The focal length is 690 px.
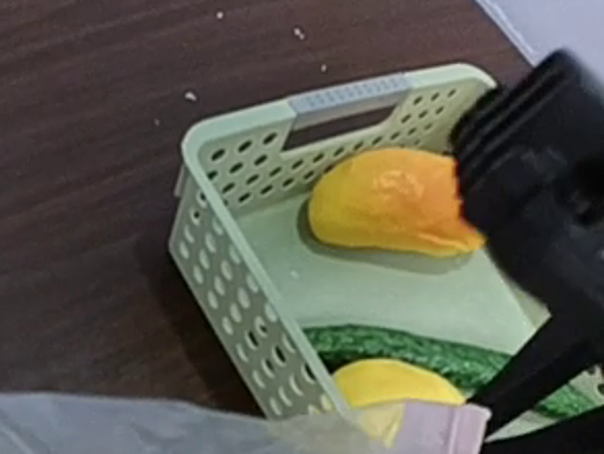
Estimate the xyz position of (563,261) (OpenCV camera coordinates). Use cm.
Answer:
(3.1, 0.3, 7.8)

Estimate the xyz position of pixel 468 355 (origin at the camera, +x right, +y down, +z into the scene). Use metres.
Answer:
(0.090, 0.068, 0.359)

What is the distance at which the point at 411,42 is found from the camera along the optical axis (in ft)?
1.77

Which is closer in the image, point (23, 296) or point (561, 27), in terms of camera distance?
point (23, 296)

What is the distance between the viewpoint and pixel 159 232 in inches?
14.41

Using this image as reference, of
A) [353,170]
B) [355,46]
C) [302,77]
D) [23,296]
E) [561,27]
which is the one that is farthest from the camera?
[561,27]

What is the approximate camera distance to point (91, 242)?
0.35 meters

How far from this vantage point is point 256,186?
36.6 cm

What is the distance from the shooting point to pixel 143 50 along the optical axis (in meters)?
0.43

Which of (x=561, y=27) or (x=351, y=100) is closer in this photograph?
(x=351, y=100)

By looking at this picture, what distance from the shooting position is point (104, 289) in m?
0.34

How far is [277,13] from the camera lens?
1.646ft

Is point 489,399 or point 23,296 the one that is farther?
point 23,296

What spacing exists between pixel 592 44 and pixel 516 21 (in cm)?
8.5

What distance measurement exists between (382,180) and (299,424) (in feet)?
0.49

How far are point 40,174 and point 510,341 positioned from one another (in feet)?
0.95

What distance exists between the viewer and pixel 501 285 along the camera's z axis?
429mm

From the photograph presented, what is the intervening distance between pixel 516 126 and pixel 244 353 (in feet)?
0.80

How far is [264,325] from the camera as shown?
0.28 meters

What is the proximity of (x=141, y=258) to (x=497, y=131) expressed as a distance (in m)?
0.28

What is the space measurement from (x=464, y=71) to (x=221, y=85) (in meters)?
0.15

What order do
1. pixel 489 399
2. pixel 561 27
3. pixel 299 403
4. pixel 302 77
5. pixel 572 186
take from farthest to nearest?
pixel 561 27 → pixel 302 77 → pixel 299 403 → pixel 489 399 → pixel 572 186

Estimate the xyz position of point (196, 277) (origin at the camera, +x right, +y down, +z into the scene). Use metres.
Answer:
(-0.051, 0.024, 0.333)
